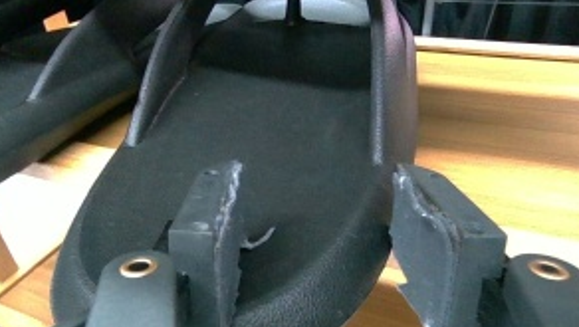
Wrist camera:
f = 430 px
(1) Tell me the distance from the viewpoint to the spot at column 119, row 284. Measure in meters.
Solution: Depth: 0.063 meters.
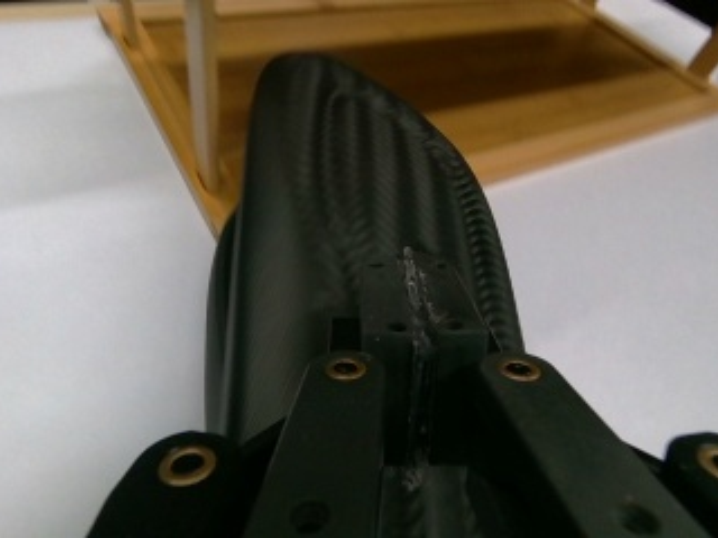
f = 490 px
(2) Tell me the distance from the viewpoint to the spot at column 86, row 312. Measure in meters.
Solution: Depth: 0.192 meters.
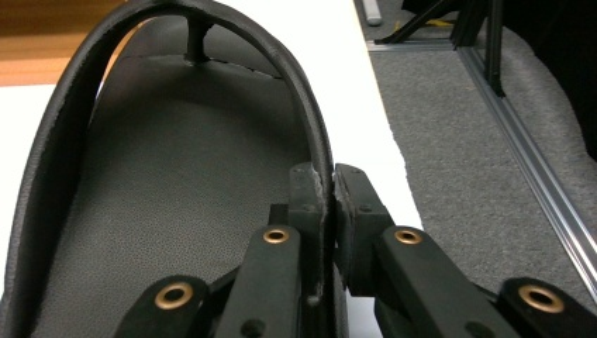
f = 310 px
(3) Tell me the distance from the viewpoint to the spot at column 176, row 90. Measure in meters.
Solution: Depth: 0.179 meters.
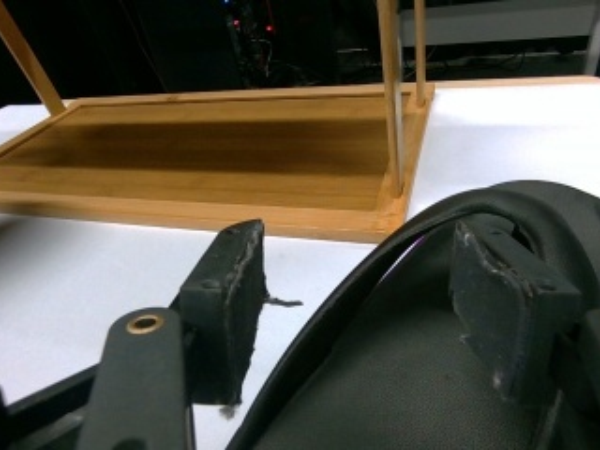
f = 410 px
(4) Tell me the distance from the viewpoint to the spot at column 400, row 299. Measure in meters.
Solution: Depth: 0.189 meters.
